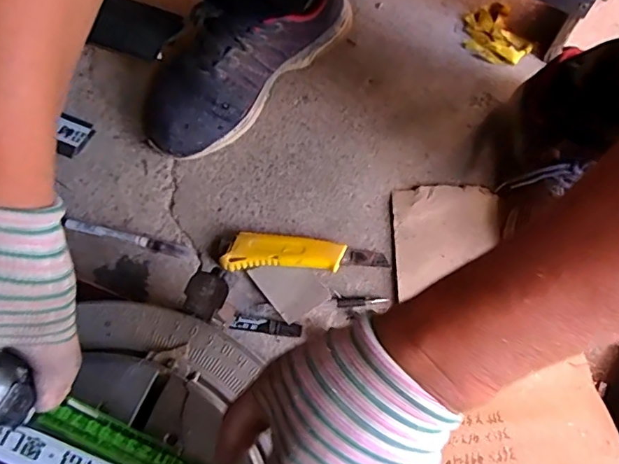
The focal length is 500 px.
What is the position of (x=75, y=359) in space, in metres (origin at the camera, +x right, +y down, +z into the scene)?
(-0.145, 0.081, 0.317)

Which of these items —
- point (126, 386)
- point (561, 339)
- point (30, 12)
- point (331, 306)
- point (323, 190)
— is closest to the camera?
point (561, 339)

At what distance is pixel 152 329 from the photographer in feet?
1.372

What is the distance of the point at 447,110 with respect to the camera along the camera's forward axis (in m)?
0.611

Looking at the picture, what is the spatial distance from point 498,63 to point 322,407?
543 mm

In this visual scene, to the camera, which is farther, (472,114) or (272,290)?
(472,114)

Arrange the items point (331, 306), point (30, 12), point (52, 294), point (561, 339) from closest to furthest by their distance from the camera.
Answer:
point (561, 339)
point (30, 12)
point (52, 294)
point (331, 306)

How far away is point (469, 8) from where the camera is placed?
66.7 cm

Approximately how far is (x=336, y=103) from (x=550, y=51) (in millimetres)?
275

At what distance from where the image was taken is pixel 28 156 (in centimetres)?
27.9

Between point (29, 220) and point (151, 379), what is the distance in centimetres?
16.0

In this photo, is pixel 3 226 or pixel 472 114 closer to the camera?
pixel 3 226

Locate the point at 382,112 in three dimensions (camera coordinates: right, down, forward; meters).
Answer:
(0.089, -0.140, 0.612)

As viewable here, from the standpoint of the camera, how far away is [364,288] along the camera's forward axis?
0.521m

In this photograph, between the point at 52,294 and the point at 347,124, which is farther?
the point at 347,124

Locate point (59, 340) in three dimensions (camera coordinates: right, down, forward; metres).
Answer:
(-0.148, 0.066, 0.306)

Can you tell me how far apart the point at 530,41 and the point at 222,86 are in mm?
391

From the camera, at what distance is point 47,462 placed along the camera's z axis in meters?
0.344

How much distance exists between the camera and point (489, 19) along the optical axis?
654 millimetres

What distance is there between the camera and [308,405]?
243 millimetres

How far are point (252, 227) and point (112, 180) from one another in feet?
0.534

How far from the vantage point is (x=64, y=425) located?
0.333 meters

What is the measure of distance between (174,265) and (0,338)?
0.257 metres
